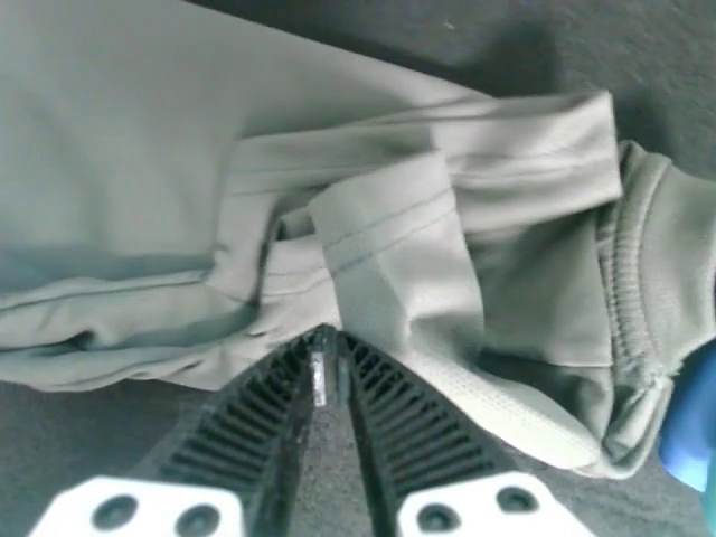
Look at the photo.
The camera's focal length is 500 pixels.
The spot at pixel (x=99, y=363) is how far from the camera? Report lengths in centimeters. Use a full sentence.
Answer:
The spot at pixel (x=99, y=363) lies at roughly 17.6 cm from the camera.
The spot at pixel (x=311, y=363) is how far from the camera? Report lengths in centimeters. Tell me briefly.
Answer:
The spot at pixel (x=311, y=363) sits 11.8 cm from the camera.
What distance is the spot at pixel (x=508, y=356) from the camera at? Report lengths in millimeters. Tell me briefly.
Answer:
The spot at pixel (x=508, y=356) sits 171 mm from the camera.
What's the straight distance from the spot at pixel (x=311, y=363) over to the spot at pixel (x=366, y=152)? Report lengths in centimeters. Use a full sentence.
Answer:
The real-world distance between the spot at pixel (x=311, y=363) and the spot at pixel (x=366, y=152) is approximately 7.3 cm.
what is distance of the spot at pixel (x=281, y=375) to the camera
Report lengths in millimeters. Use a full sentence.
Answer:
Looking through the camera, the spot at pixel (x=281, y=375) is about 111 mm away.
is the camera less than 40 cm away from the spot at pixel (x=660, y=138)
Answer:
Yes.
